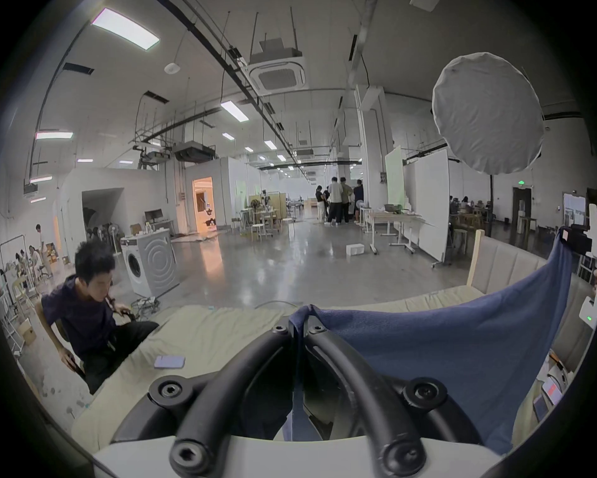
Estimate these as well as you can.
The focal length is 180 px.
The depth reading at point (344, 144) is 21.6 ft.
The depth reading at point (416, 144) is 18.0 ft.
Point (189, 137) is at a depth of 17.8 ft.
